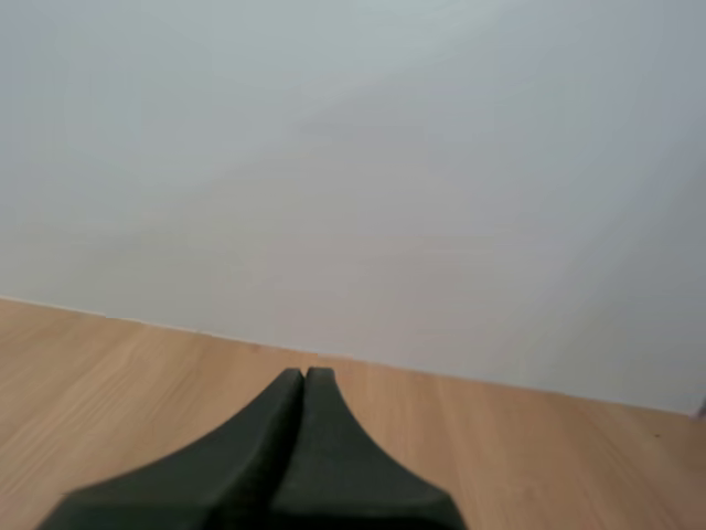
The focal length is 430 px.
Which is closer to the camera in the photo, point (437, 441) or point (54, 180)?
point (437, 441)

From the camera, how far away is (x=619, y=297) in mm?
469

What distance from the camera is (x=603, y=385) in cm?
50.1

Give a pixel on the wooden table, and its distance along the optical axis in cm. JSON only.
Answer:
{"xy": [530, 464], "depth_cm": 38.3}

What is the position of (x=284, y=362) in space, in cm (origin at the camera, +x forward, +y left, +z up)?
(46.8, 7.8, -10.2)

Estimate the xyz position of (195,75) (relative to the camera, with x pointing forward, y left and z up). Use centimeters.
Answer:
(40.7, 15.4, 18.6)

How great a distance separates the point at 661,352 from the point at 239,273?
1.605 feet

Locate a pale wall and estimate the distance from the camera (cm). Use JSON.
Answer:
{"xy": [353, 166], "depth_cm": 43.3}

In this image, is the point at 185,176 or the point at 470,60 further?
the point at 185,176

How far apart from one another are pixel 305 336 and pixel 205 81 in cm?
28.7

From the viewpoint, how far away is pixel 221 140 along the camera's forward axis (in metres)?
0.429

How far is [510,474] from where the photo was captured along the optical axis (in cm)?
36.7

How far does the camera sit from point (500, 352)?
49.3cm

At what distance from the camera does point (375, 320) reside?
48.7 cm

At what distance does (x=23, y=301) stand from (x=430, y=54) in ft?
1.731

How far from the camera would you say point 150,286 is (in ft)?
1.603

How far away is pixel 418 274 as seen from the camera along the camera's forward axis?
1.536ft

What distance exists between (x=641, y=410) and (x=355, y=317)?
0.355 meters
